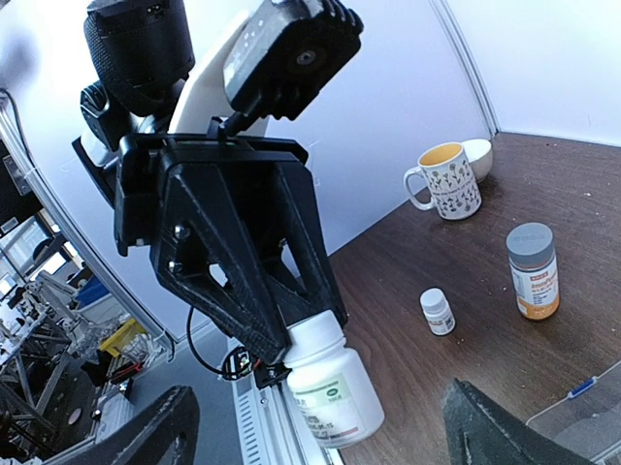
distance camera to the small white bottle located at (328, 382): 10 cm
